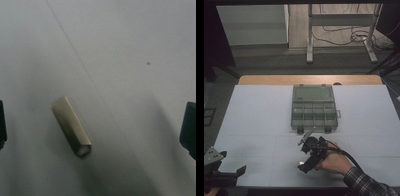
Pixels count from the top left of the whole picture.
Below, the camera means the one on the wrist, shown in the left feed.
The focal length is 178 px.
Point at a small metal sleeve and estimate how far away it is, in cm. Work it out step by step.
Pixel: (72, 124)
Edge pixels: (57, 99), (86, 154)
Apparent span = sqrt((86 - 57)^2 + (154 - 99)^2) = 62 px
Physical span: about 4.0 cm
Depth = focal length * physical span / apparent span = 178 * 4.0 / 62 = 11.5 cm
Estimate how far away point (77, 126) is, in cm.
11.4
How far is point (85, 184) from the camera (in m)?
0.111
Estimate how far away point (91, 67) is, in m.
0.121
